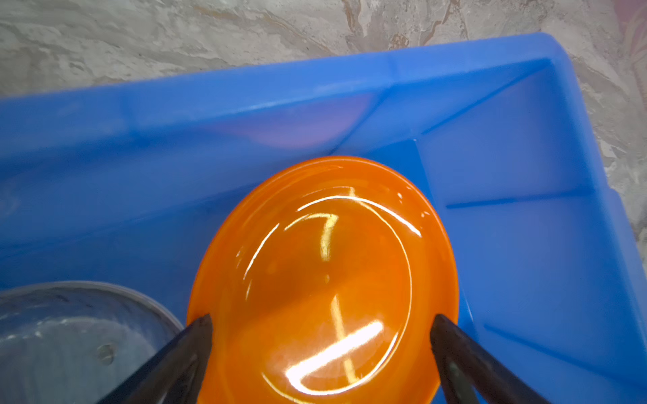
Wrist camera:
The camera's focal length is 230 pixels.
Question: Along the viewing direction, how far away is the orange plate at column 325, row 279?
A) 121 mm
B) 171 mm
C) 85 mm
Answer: A

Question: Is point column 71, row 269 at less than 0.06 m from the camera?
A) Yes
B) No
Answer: B

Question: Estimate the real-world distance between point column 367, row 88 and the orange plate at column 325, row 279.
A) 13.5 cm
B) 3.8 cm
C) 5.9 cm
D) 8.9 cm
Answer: D

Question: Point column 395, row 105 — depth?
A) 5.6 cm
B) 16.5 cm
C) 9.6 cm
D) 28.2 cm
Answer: C

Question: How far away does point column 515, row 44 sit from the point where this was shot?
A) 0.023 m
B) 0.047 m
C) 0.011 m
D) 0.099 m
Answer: D

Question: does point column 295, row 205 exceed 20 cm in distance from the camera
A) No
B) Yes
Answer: A

